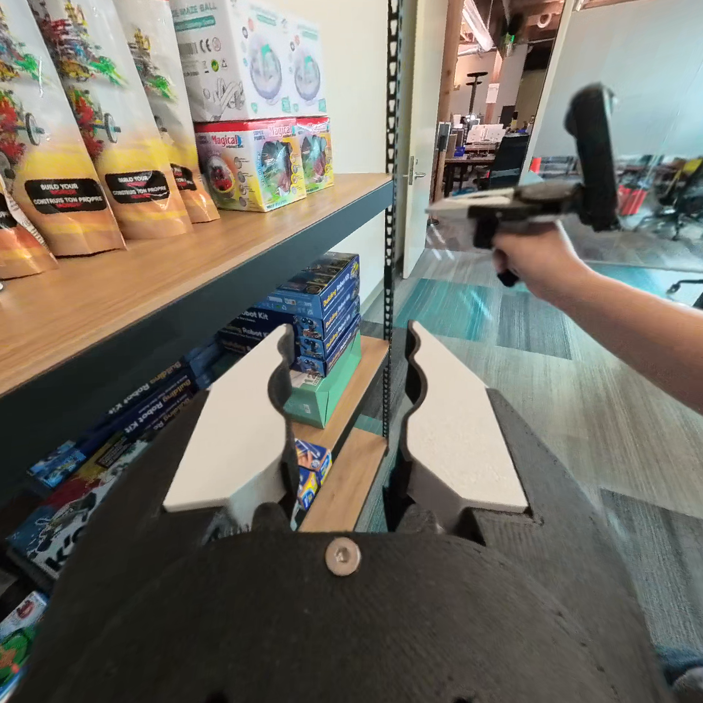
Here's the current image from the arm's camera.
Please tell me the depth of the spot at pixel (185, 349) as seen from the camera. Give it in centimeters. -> Somewhere near 29.1 centimeters.
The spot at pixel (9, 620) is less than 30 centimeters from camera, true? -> no
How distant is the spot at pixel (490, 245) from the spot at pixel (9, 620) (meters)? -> Roughly 0.760 meters in a straight line.
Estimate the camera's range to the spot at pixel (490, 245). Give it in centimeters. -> Depth: 35.0 centimeters.
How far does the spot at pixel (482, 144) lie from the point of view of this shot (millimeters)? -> Roughly 4194 millimeters.
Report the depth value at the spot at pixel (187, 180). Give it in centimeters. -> The depth is 44.4 centimeters.
